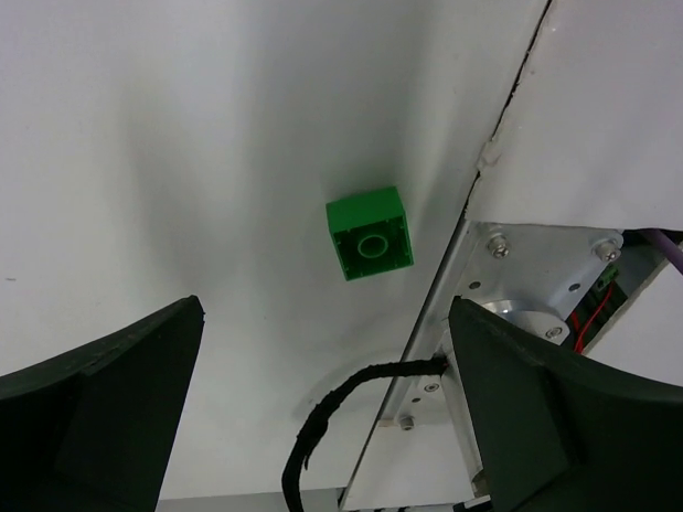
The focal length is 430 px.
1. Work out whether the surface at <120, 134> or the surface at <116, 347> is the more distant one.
the surface at <120, 134>
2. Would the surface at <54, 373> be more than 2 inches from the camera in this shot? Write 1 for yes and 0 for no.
1
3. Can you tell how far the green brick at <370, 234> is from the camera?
~7.1 inches
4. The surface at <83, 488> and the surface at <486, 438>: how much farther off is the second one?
~1.3 inches
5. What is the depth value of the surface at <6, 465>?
~2.5 inches
